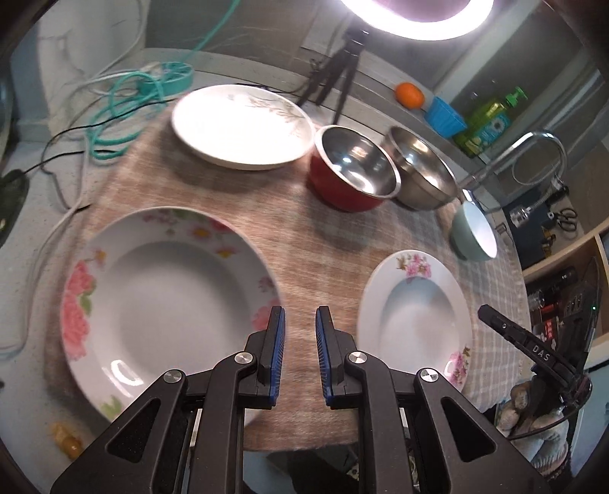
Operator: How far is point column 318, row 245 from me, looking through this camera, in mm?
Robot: approximately 245 millimeters
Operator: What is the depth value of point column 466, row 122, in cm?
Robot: approximately 46.3 centimeters
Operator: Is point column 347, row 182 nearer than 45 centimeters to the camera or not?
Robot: yes
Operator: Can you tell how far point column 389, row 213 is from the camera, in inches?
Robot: approximately 12.1 inches
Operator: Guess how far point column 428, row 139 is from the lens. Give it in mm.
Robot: approximately 484 millimeters
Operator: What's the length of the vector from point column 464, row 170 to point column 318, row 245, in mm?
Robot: approximately 596 millimeters
